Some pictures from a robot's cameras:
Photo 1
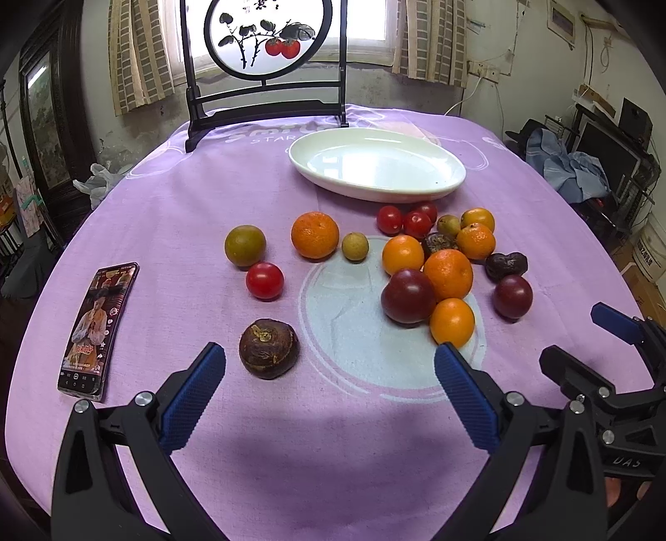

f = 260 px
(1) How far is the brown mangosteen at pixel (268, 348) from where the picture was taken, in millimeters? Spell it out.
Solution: One hundred fifty-six millimetres
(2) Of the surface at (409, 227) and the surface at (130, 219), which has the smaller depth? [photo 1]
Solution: The surface at (409, 227)
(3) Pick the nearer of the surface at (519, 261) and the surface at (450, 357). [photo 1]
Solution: The surface at (450, 357)
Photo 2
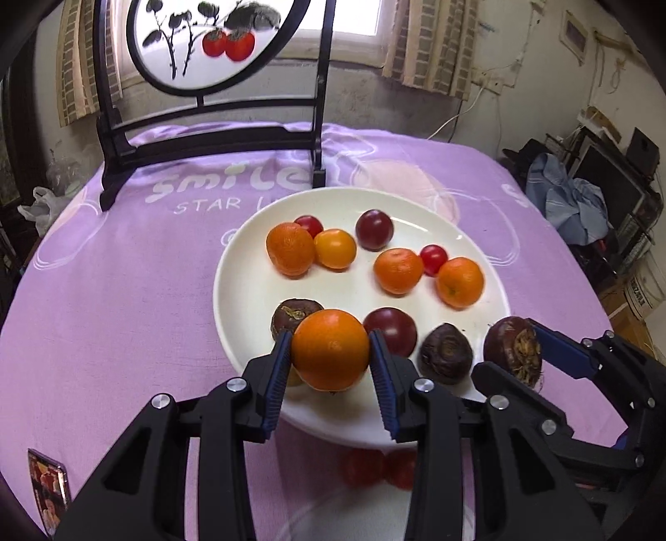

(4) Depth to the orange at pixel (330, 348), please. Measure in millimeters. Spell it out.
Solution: One hundred three millimetres
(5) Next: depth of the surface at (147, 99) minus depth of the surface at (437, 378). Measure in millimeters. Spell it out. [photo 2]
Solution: Four hundred sixty-seven millimetres
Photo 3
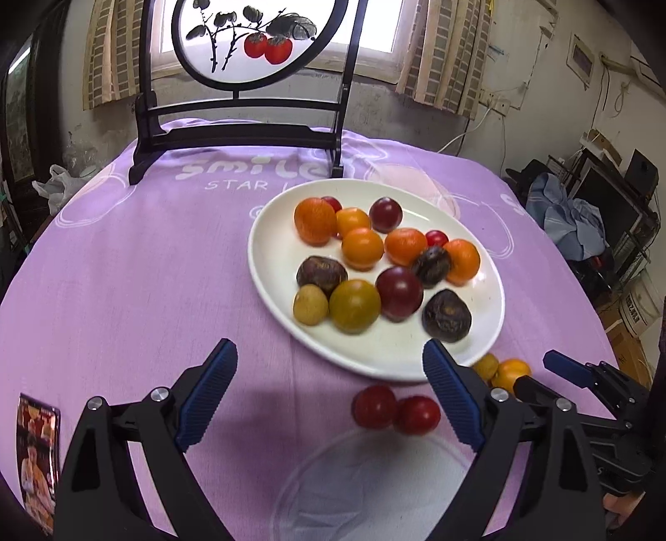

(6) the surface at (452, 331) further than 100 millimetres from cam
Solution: Yep
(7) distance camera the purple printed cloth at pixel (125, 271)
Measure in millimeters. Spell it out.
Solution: One hundred ninety-eight millimetres
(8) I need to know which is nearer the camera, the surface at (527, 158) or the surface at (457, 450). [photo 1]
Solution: The surface at (457, 450)
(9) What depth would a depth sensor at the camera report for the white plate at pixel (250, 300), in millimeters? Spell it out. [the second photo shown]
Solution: One hundred ninety-eight millimetres
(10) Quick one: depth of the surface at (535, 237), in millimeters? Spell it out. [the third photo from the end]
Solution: Two hundred sixty-four millimetres
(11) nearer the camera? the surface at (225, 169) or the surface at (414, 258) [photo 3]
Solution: The surface at (414, 258)
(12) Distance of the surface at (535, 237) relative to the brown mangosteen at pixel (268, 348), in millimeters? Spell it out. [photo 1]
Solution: Three hundred fifty-three millimetres
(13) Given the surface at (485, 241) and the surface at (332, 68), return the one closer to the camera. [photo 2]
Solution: The surface at (485, 241)
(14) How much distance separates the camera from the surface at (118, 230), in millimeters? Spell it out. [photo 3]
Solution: Two hundred twenty-nine millimetres
